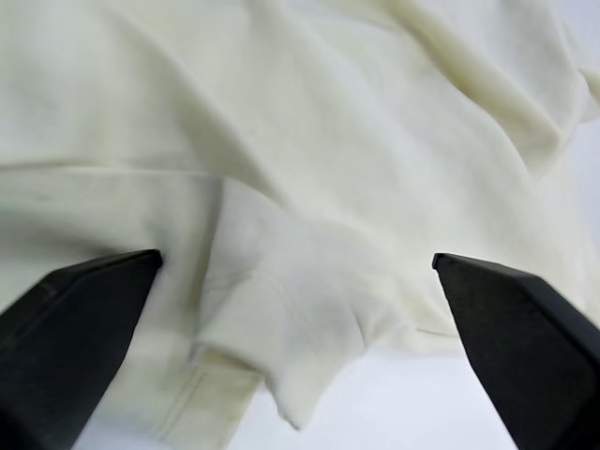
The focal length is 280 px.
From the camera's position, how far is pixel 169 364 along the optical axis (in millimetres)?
90

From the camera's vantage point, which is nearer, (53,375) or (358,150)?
(53,375)

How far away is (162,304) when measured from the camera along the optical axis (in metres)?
0.092

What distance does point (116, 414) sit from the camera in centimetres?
9.5

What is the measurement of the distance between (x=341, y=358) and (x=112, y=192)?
95mm

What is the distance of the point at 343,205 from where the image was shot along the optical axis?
0.413 ft

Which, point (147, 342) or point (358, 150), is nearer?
point (147, 342)

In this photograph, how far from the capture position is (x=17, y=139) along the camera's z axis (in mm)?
80

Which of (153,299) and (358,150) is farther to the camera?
(358,150)

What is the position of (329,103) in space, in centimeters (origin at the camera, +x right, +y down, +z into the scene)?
(1.3, -6.1, 12.6)

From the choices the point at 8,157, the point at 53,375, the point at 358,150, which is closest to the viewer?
the point at 53,375

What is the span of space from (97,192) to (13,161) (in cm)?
2.2

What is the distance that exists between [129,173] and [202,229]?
0.028 m

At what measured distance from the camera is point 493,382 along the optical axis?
71mm

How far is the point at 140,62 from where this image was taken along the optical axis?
93mm

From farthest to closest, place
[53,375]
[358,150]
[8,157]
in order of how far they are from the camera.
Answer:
[358,150] > [8,157] > [53,375]

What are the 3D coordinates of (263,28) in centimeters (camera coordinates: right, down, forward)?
(-1.4, -8.7, 11.6)

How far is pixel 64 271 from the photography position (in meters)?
0.066

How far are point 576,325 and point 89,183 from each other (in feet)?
0.409

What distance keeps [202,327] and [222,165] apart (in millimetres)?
56

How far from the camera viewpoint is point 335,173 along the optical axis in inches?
4.97

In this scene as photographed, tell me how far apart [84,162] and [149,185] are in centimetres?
1.9

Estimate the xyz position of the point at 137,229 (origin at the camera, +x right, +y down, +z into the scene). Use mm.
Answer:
(-52, -4, 91)
